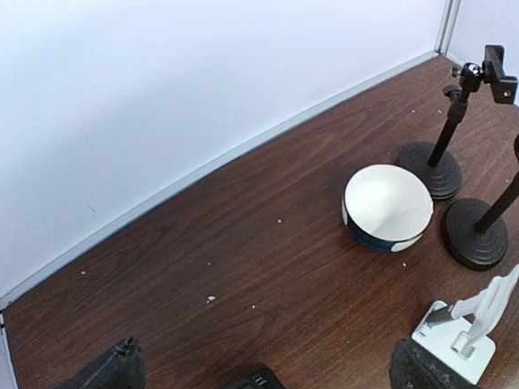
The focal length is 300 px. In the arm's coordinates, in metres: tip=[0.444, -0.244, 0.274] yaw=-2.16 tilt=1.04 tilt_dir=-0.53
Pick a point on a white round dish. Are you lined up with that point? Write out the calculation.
White round dish: pixel (386, 207)
Going straight down, the gripper lands at: (292, 380)
Error right in the image ≈ 0.135 m
Error up in the image ≈ 0.206 m
Image right, in the arm's axes = (cos(yaw), sin(yaw)) = (cos(-2.16), sin(-2.16)) = (-0.556, -0.831)
Image up, in the arm's axes = (-sin(yaw), cos(yaw)) = (0.831, -0.556)
Move = error right × image right + error up × image up = 0.135 × (-0.556, -0.831) + 0.206 × (0.831, -0.556) = (0.096, -0.227) m
Target = tip + move = (0.444, -0.244) + (0.096, -0.227) = (0.540, -0.471) m
Distance to move = √(0.096² + (-0.227)²) = 0.246 m
Lined up (within 0.02 m)? 0.246 ≥ 0.02, so no
